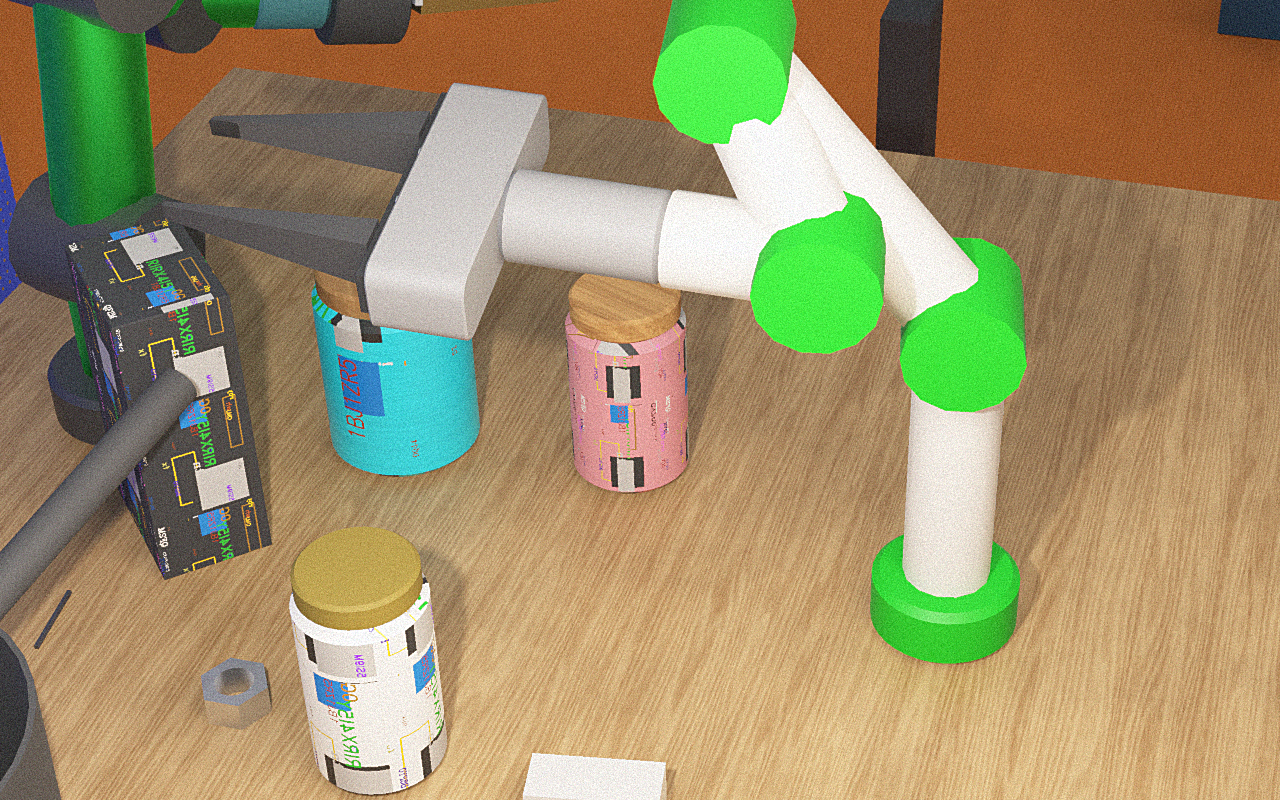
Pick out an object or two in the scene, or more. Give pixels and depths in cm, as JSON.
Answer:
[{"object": "jar", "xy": [391, 388], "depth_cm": 121.9}]

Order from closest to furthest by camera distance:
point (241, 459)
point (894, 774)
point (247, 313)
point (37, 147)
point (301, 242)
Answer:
1. point (301, 242)
2. point (894, 774)
3. point (241, 459)
4. point (247, 313)
5. point (37, 147)

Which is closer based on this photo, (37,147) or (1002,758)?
(1002,758)

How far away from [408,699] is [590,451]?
24.6cm

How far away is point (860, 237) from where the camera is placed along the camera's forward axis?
95.4 centimetres

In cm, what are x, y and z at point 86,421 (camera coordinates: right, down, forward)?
(-32.7, 1.3, 128.1)

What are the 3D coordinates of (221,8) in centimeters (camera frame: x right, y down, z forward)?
(-28.5, -26.6, 147.6)

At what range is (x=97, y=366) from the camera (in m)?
1.184

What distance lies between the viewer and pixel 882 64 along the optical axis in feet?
7.582

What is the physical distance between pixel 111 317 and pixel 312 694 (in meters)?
0.227

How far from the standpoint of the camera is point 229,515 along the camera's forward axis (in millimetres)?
1192

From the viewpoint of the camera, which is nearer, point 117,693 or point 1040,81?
point 117,693

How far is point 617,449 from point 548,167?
385 mm

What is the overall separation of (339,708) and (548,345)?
15.69 inches

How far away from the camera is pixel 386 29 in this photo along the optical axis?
4.990 ft

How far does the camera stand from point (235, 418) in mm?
1160

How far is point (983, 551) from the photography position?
3.619ft

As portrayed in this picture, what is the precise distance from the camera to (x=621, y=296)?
1.191 m
